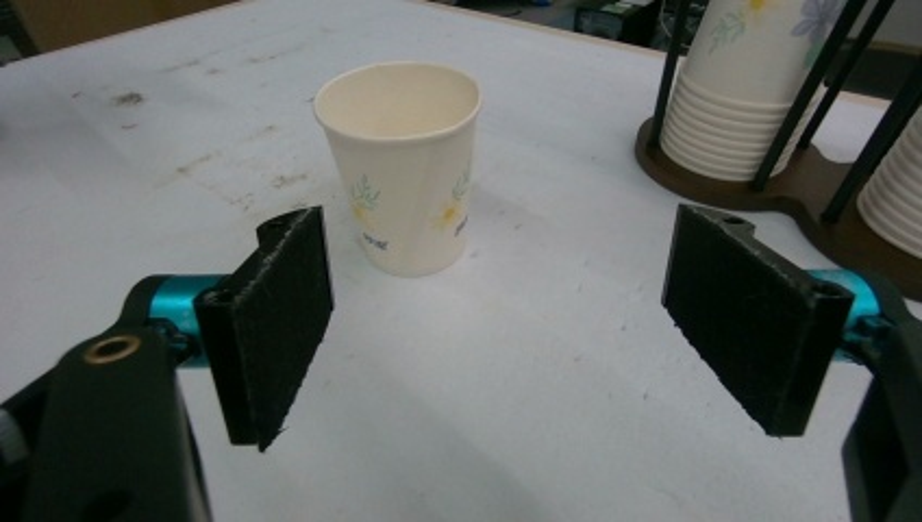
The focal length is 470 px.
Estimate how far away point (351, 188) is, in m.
0.199
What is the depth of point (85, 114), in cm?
37.1
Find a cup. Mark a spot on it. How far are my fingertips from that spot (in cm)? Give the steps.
Where the fingertips would meet: pixel (497, 296), depth ≈ 11.2 cm
Cup: pixel (401, 164), depth ≈ 17.8 cm
Ahead = object depth - fingertip depth = 17.8 - 11.2 = 6.6 cm
Right of the fingertips ≈ -3.1 cm
Down from the fingertips ≈ -4.5 cm
Distance = sqrt(ahead^2 + right^2 + down^2) = sqrt(6.6^2 + (-3.1)^2 + (-4.5)^2) = 8.6 cm
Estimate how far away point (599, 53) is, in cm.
43.8
